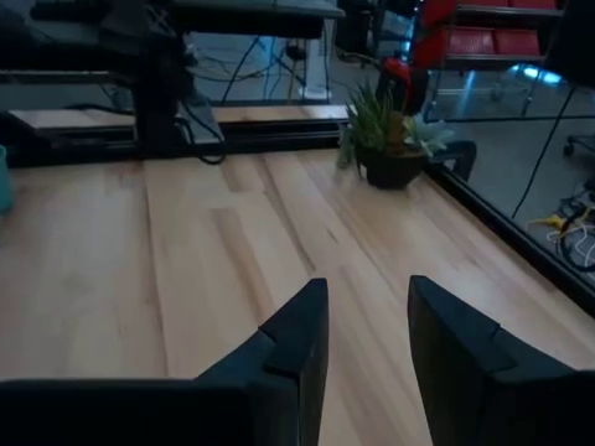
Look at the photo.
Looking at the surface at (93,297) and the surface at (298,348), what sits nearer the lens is the surface at (298,348).
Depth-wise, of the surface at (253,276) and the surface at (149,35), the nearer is the surface at (253,276).
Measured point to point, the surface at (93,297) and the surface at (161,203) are 148 mm apart.
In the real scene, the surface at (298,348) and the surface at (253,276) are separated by 318 mm, point to point.
